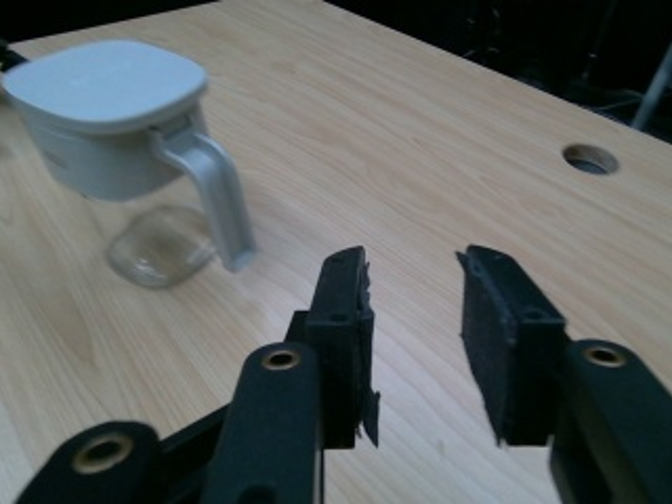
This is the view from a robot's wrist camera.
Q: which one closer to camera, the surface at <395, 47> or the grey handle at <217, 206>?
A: grey handle at <217, 206>
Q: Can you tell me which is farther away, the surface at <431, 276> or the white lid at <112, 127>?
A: surface at <431, 276>
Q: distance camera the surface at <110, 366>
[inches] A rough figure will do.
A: 10
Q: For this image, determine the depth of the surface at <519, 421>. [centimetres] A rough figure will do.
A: 7
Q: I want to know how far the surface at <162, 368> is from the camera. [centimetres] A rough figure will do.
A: 25
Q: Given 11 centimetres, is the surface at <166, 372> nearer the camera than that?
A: Nope
